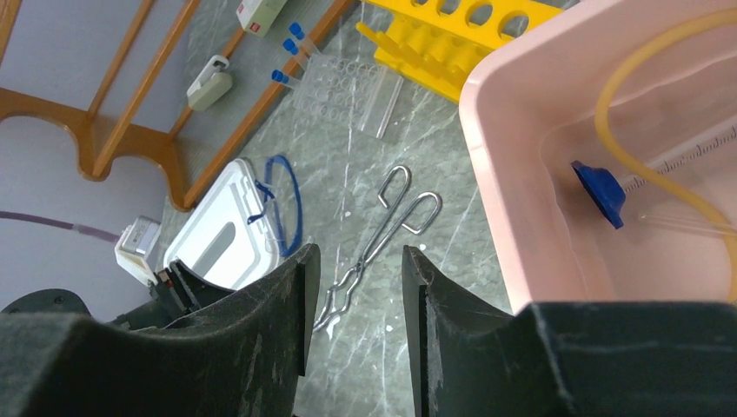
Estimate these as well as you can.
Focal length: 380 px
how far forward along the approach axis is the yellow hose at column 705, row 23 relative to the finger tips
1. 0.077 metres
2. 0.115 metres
2. 0.115 metres
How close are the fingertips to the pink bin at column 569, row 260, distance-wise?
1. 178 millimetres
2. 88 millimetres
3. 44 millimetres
1. 178 millimetres
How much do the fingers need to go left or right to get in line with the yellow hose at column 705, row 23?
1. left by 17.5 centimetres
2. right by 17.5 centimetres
2. right by 17.5 centimetres
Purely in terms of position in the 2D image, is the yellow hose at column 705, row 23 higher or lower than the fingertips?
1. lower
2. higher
2. higher
